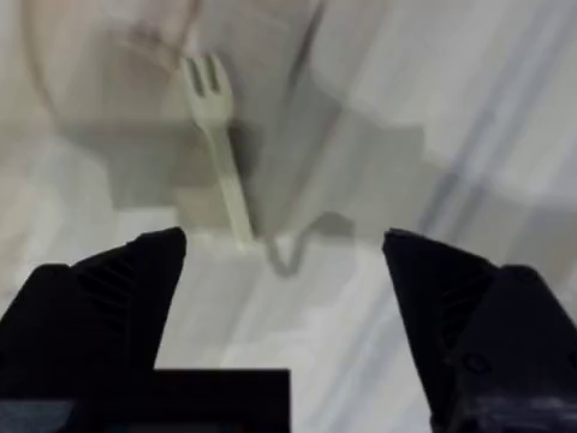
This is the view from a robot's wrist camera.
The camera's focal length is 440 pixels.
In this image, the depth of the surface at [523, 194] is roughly 11.4 in.
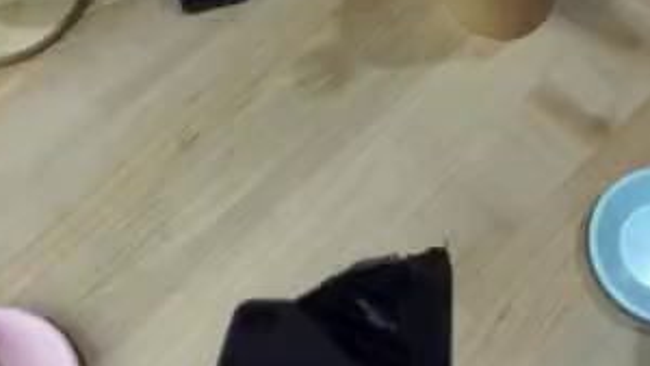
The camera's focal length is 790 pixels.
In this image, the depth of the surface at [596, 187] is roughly 15.0 in.
